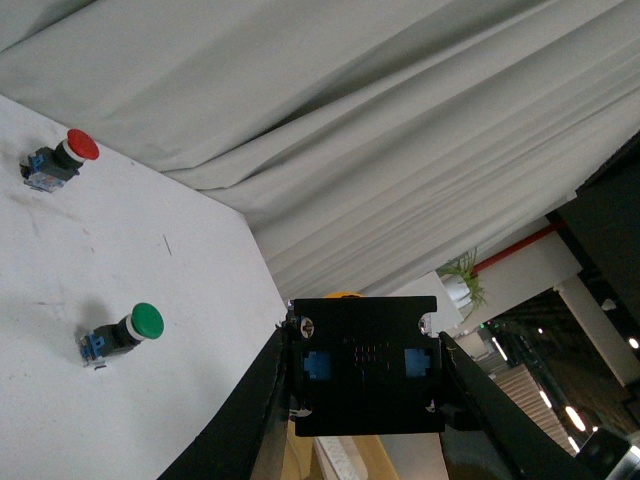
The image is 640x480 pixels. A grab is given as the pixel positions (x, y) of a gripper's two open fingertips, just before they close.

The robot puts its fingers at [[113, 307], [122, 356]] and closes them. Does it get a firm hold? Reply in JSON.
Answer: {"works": true}

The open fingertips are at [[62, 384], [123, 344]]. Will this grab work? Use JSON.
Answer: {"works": false, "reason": "finger_hits_object"}

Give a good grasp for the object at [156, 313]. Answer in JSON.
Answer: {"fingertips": [[111, 307], [143, 358]]}

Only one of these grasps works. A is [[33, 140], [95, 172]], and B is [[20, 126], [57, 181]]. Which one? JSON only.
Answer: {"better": "A", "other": "misses"}

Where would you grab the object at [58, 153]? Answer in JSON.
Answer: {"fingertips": [[39, 132], [89, 181]]}

